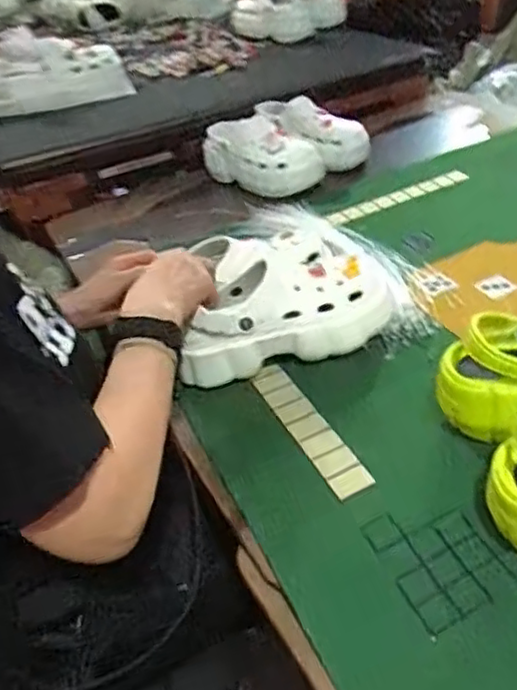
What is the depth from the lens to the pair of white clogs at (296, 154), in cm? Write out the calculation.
Edge pixels: (216, 181), (355, 120)
Physical span parallel to the image plane ≈ 29.1 cm
Span in pixels = √((355 - 216)² + (181 - 120)²) = 152 px
Focal length ≈ 670 px
Distance = focal length · physical span / span in pixels = 670 · 29.1 / 152 = 128.3 cm
